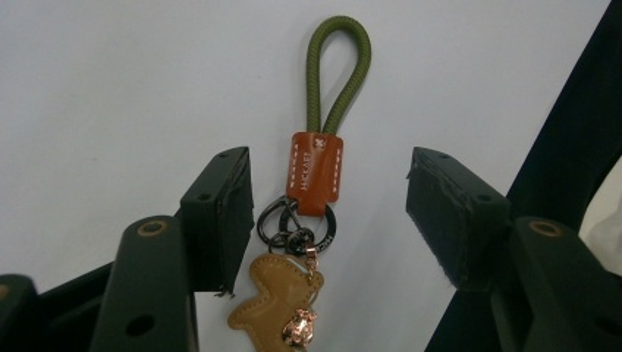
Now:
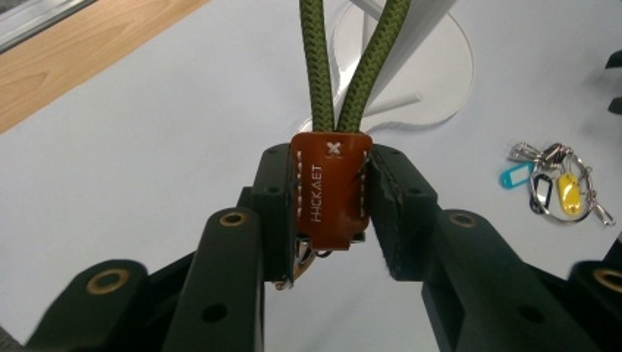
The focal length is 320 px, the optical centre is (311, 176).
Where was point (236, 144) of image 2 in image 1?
out of view
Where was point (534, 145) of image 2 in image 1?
out of view
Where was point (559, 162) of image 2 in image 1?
out of view
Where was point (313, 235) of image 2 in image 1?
on the gripper
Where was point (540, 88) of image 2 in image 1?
out of view
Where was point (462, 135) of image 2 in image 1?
out of view
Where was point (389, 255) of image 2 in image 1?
on the gripper
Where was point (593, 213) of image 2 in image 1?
out of view
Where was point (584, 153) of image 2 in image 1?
out of view
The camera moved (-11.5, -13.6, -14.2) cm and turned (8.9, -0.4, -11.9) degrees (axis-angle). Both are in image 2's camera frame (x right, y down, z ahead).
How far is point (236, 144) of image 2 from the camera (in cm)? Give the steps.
Match in image 1: out of view, so can't triangulate
Depth: about 30.9 cm
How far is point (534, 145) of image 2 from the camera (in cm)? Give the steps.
Match in image 1: out of view, so can't triangulate
Depth: about 37.1 cm
